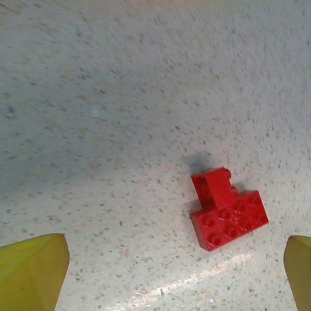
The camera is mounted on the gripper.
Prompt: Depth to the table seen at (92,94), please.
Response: 8.8 inches.

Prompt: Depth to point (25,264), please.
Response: 2.8 inches.

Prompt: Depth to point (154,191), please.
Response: 8.9 inches.

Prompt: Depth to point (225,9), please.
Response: 10.4 inches.

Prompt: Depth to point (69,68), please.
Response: 8.7 inches.

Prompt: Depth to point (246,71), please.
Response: 10.3 inches.

